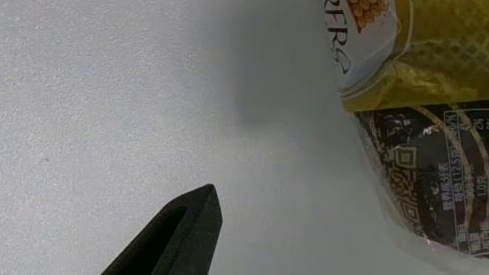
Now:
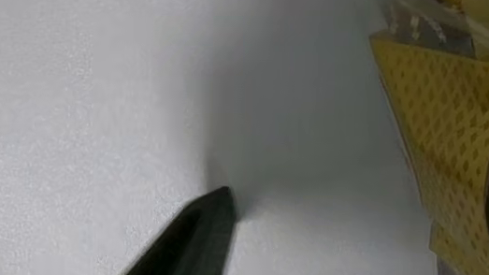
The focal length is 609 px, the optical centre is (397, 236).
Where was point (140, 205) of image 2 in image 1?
out of view
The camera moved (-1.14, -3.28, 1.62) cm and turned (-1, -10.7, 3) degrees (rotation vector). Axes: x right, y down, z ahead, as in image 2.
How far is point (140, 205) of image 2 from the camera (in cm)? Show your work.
Same point in image 1: out of view, so can't triangulate
Estimated depth ≈ 12.6 cm
